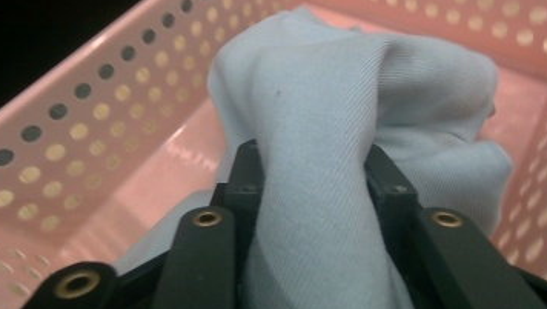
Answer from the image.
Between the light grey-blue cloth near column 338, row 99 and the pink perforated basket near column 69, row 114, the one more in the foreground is the light grey-blue cloth.
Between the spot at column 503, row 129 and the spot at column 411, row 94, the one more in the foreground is the spot at column 411, row 94.
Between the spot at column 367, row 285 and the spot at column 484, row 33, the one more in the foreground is the spot at column 367, row 285.
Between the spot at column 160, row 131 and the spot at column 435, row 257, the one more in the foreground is the spot at column 435, row 257.
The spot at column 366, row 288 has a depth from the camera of 6.3cm.
